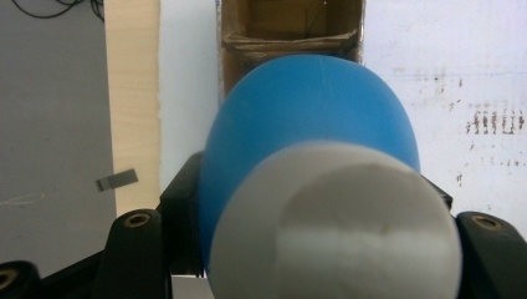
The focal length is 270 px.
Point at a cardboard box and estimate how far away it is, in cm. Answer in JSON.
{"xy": [271, 29], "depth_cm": 34.7}
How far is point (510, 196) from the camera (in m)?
0.36
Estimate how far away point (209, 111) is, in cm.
37.7
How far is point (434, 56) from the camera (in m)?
0.35
